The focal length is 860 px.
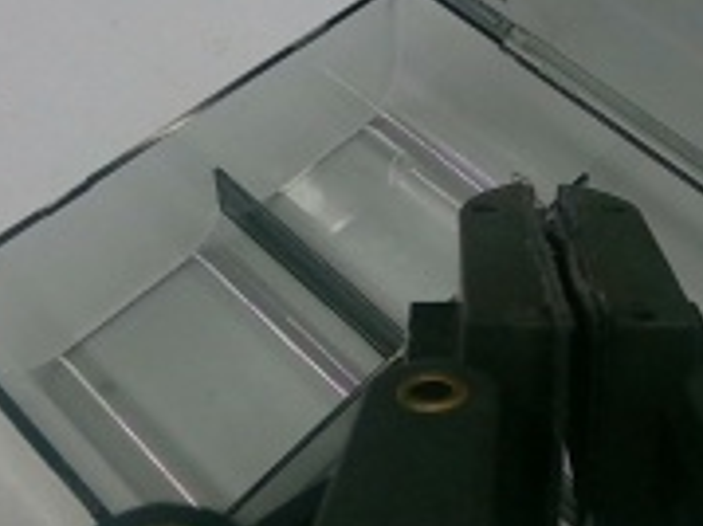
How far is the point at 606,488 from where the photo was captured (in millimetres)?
79

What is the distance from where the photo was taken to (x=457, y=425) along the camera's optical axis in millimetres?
70

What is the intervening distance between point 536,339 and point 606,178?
0.508 feet

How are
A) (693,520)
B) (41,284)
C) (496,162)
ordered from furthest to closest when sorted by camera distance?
(496,162) > (41,284) > (693,520)

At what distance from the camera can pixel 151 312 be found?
20.6 centimetres

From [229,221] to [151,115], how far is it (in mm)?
46

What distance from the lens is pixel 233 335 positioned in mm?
203

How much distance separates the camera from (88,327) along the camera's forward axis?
0.662ft

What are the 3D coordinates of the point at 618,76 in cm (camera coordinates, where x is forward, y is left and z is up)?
(24.2, -7.9, 5.5)

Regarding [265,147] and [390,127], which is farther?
[390,127]

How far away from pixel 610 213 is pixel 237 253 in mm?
128

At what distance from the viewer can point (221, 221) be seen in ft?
0.696

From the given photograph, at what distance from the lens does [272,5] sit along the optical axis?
261 millimetres

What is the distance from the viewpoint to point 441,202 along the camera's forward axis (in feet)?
0.726

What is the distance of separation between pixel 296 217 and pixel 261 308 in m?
0.026

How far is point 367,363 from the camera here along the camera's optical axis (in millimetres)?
199

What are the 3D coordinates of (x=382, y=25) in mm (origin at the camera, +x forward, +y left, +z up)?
(208, -8, 59)

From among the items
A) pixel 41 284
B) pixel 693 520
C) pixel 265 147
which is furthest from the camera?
pixel 265 147

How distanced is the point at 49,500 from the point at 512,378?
13.6 cm

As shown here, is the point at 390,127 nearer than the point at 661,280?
No

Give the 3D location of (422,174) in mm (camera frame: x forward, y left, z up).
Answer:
(225, -19, 24)

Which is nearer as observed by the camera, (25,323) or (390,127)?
(25,323)
